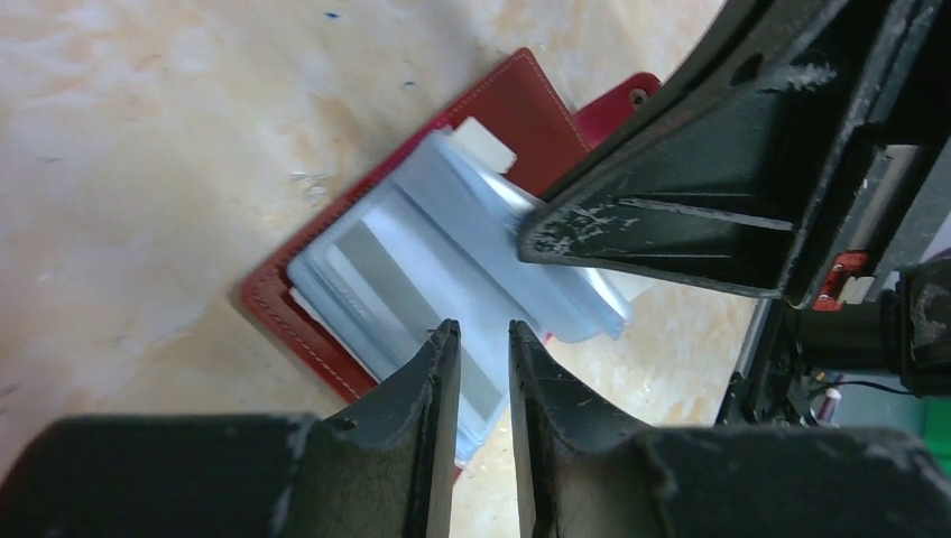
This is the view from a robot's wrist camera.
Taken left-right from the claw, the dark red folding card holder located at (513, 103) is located 13 millimetres to the right.
